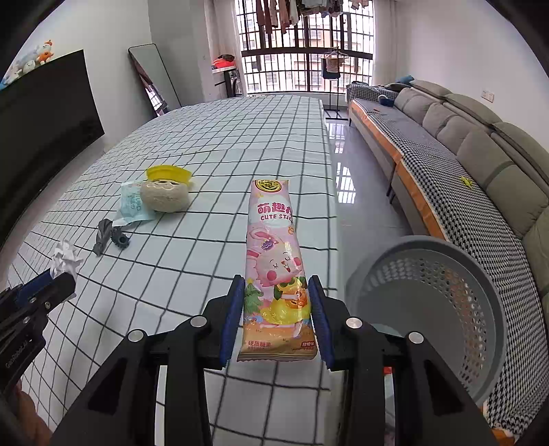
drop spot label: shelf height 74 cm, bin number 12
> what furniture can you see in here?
a table, a long sofa and a leaning mirror
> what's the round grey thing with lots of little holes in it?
a perforated basket or bin
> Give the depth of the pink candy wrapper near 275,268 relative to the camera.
about 114 millimetres
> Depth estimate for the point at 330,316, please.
about 81 millimetres
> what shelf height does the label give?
74 cm
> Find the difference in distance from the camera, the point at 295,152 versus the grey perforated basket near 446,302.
about 117 millimetres
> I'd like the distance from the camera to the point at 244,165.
about 353 millimetres
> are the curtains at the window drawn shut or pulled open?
pulled open
